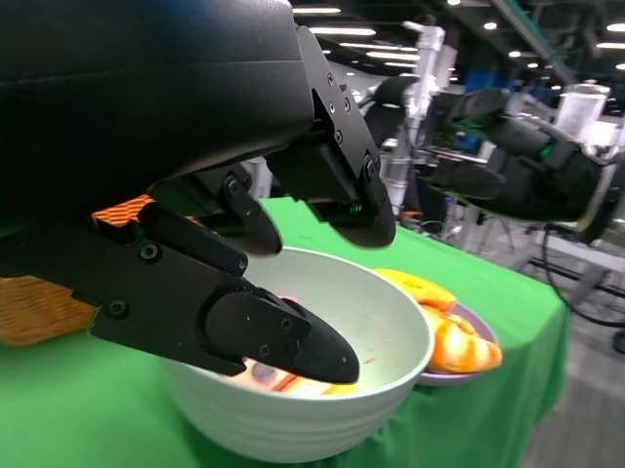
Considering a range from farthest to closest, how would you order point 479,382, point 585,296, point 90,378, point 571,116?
point 585,296 → point 571,116 → point 479,382 → point 90,378

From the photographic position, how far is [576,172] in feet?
0.984

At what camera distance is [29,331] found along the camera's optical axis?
0.316m

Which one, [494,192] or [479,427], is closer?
[494,192]

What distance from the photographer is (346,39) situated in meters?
5.458

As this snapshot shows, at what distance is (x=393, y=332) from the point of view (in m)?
0.291

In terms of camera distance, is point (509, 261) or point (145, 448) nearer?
point (145, 448)

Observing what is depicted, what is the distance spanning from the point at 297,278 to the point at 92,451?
18.9 centimetres

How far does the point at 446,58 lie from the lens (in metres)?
5.574

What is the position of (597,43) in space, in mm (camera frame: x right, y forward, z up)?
(4116, 5603, 2844)

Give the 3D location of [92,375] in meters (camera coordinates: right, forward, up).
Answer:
(-0.180, 0.300, -0.112)

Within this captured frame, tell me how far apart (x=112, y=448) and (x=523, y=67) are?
685.1cm

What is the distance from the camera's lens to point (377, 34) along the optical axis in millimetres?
5397

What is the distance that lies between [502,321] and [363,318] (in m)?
0.289

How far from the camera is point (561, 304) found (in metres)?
0.605

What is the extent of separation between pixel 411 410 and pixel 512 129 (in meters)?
0.250

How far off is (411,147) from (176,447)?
262.6cm

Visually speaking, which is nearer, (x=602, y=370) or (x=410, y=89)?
(x=602, y=370)

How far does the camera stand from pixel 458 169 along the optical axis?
316mm

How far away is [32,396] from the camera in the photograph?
0.273 m

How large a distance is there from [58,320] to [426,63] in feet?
8.480

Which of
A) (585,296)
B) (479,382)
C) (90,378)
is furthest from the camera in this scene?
(585,296)

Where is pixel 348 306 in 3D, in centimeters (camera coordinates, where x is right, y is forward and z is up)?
(2.5, 32.7, -6.1)
